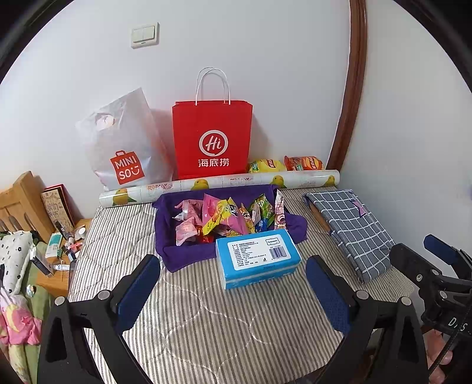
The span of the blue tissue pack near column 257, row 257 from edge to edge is ten centimetres.
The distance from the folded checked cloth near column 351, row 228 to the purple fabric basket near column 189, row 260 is forty-five centimetres.
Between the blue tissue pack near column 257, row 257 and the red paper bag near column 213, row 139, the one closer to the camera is the blue tissue pack.
